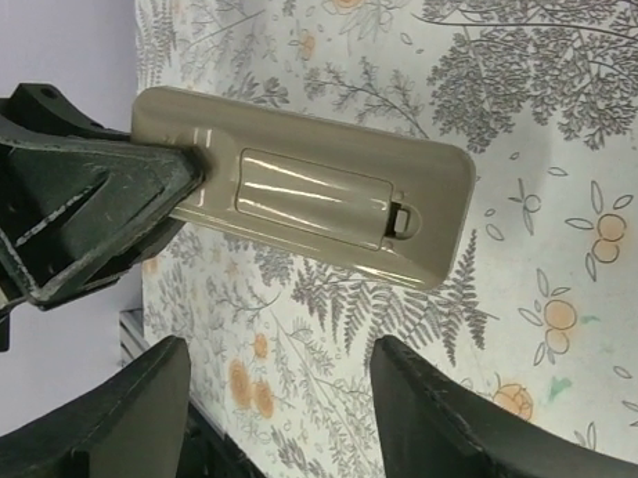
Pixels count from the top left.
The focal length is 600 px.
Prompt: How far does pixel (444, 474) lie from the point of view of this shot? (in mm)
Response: 83 mm

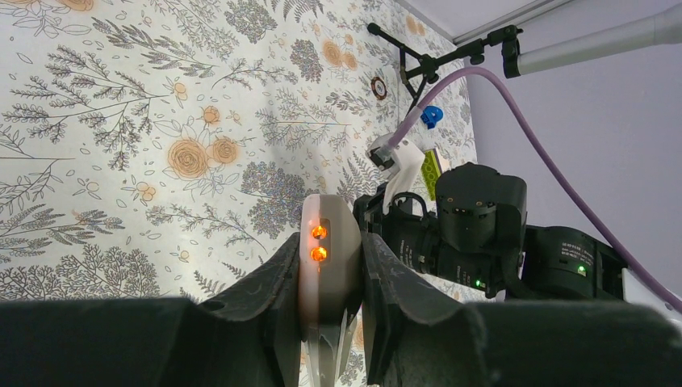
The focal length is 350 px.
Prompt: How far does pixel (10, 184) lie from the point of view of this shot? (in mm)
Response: 246 mm

